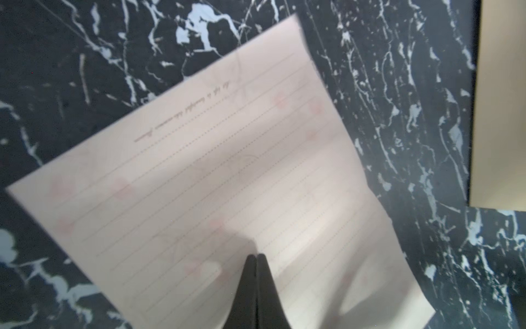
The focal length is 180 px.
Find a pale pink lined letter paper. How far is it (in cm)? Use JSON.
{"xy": [225, 174], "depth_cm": 9.5}
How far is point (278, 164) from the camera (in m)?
0.103
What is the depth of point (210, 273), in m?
0.092
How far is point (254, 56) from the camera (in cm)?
10.0
